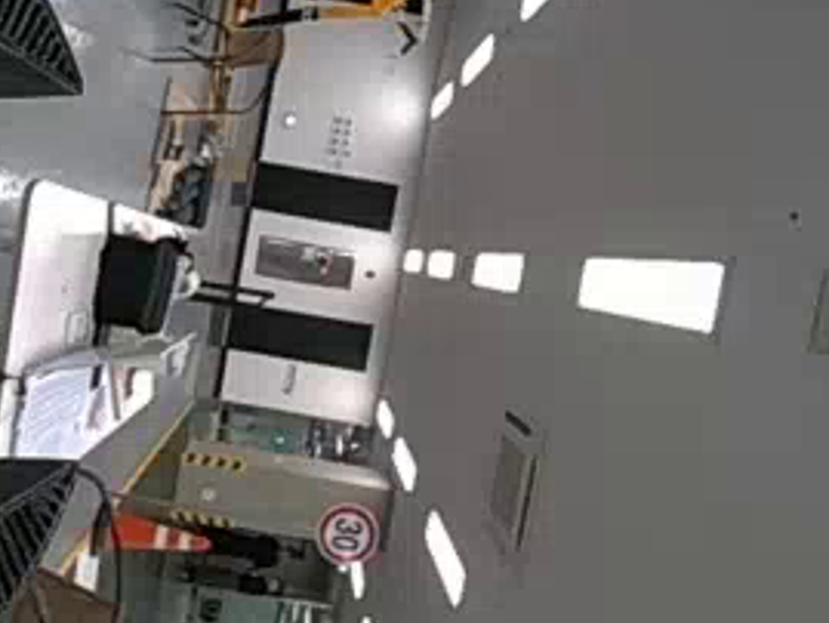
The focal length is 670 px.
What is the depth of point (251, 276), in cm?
860.0
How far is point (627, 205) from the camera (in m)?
3.336
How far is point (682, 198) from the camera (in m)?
2.859
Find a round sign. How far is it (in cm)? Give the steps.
Location: (349, 528)
Endpoints: (318, 535), (377, 535)
Size in the image = 377 - 318 = 59 px
True size ≈ 45.5 cm
Depth = focal length · true size / size in the image = 670 · 45.5 / 59 = 516.7 cm
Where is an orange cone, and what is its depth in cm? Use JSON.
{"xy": [146, 535], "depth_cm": 476.5}
